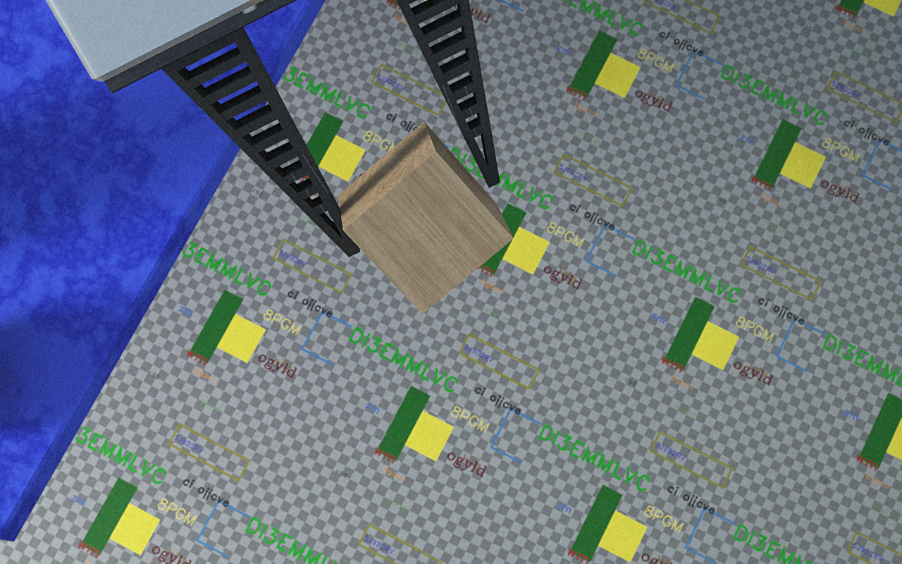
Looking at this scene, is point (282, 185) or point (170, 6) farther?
point (282, 185)

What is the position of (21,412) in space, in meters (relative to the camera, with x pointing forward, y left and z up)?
(0.824, 0.241, -0.073)

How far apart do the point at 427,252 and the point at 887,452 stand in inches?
43.89

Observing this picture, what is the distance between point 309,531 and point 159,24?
1.07 metres

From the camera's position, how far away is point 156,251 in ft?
2.77

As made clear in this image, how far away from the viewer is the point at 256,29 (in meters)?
0.88

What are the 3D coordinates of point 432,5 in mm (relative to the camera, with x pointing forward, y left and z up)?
(456, 6, 86)

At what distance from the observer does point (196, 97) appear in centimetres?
45.6

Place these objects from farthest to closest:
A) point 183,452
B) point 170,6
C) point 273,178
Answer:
1. point 183,452
2. point 273,178
3. point 170,6

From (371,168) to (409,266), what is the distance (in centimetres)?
4.4

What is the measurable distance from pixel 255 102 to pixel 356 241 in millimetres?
54

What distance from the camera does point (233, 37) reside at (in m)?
0.45

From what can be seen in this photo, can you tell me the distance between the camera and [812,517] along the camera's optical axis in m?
1.46

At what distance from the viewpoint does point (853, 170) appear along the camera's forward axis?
5.053 ft

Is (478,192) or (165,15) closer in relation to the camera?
(165,15)

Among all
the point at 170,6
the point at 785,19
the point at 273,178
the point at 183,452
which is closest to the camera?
the point at 170,6

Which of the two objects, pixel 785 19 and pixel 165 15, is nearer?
pixel 165 15

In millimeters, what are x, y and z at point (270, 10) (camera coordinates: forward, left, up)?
(448, 55, 83)

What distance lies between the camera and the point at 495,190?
5.031ft

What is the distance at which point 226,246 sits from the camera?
59.81 inches

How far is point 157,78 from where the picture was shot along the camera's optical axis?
2.848 ft

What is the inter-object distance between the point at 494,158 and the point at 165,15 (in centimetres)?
11.4

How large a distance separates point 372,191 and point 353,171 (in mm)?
1070
